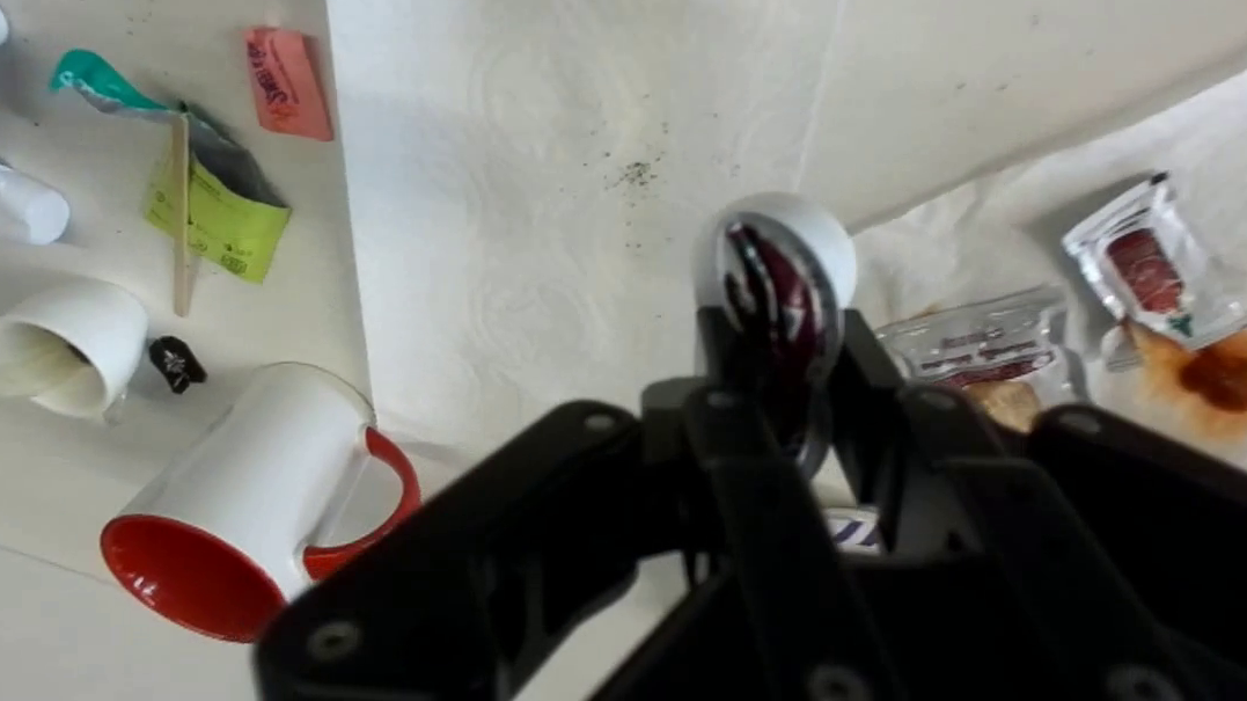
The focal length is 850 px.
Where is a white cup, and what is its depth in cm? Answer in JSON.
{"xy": [105, 331], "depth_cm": 41.4}
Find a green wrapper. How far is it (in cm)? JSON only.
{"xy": [233, 213], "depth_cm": 37.2}
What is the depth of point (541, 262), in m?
0.362
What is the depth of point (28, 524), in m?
0.603
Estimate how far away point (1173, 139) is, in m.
0.275
